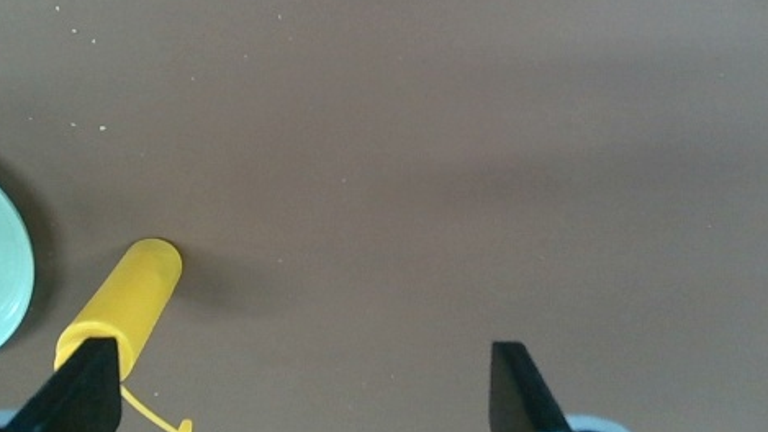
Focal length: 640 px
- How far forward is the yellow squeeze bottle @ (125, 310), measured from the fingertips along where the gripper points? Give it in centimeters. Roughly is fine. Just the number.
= 24
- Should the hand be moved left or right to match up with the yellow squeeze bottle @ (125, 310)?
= left
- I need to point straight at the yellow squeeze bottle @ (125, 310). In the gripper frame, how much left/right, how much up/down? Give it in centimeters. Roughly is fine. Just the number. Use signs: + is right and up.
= (-14, -9)
